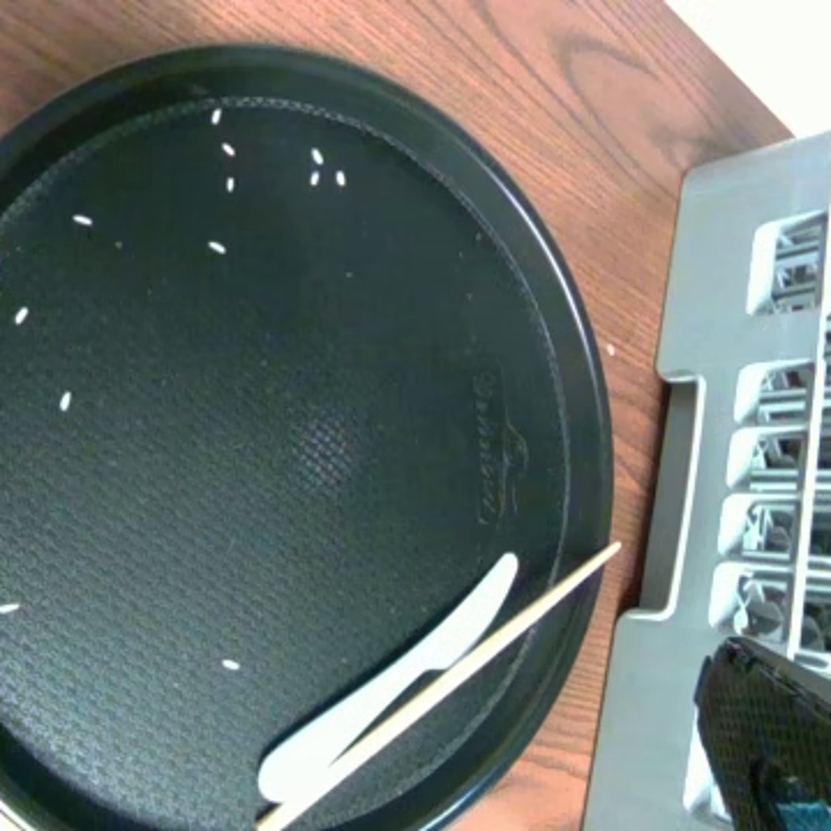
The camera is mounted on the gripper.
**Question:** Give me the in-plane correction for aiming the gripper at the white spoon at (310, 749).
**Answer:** left by 17 mm; down by 199 mm

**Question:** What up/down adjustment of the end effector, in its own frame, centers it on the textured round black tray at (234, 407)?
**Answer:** down by 65 mm

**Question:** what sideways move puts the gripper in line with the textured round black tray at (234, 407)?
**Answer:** left by 49 mm

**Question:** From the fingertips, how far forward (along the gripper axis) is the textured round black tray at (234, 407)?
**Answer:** 219 mm

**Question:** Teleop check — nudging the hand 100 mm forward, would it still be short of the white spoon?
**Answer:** yes

